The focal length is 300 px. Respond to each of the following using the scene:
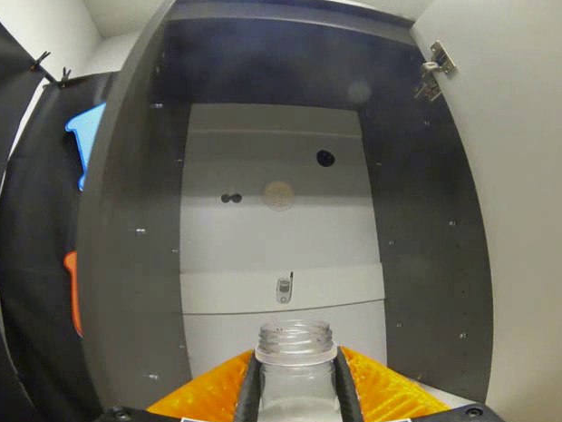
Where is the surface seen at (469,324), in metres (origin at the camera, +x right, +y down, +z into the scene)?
(0.212, 0.146, 0.255)

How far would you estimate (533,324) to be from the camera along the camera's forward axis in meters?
0.165

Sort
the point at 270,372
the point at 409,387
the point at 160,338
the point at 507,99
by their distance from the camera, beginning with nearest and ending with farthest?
the point at 409,387
the point at 270,372
the point at 507,99
the point at 160,338

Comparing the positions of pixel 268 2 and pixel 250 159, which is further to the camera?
pixel 250 159

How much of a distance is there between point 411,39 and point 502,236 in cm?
33.5

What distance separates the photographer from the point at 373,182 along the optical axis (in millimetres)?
519

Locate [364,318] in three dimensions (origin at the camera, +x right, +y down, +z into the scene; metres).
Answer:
(0.144, 0.213, 0.461)

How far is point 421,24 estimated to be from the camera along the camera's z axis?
30.1 centimetres

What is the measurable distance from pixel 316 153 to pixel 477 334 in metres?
0.430

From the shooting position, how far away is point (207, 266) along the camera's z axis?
45.2 cm

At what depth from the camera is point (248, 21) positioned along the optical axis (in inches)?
11.49

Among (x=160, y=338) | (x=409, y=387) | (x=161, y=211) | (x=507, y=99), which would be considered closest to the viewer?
(x=409, y=387)

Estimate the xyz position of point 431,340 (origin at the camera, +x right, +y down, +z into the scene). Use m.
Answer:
(0.204, 0.202, 0.322)

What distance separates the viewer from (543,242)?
170 mm

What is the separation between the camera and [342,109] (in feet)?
1.867

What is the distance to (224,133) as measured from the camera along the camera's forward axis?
0.517 meters

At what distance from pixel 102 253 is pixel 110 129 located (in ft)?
0.352

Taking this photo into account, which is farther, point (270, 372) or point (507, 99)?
point (507, 99)

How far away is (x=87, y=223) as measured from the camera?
0.552ft

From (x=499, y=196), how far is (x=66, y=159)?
0.983 meters

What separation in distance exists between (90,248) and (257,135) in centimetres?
41.5

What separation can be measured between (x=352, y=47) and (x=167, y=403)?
459mm

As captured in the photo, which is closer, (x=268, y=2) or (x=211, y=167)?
(x=268, y=2)
